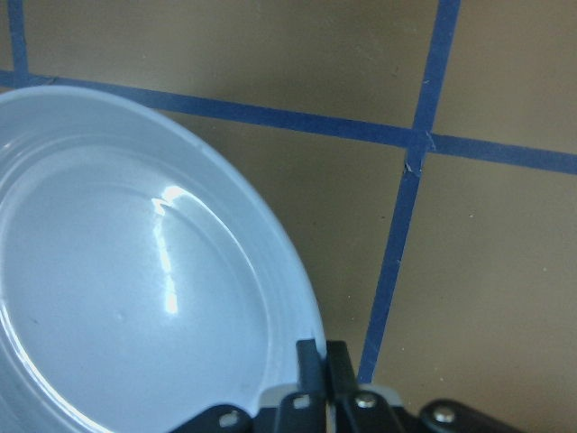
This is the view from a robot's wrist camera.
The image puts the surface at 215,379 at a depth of 21.0 centimetres.
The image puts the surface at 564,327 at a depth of 23.2 centimetres.
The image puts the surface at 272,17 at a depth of 21.4 centimetres.
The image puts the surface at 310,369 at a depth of 13.5 centimetres.
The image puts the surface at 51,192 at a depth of 18.8 centimetres.
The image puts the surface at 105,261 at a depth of 20.1 centimetres.
